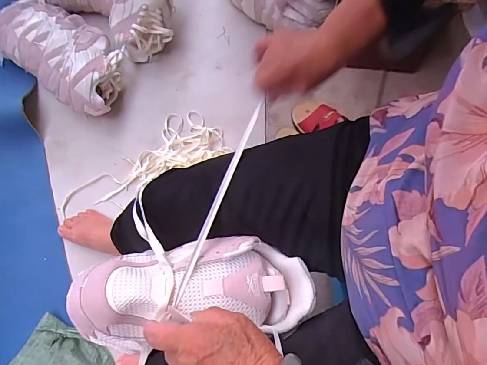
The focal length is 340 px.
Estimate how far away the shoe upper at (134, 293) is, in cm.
36.5
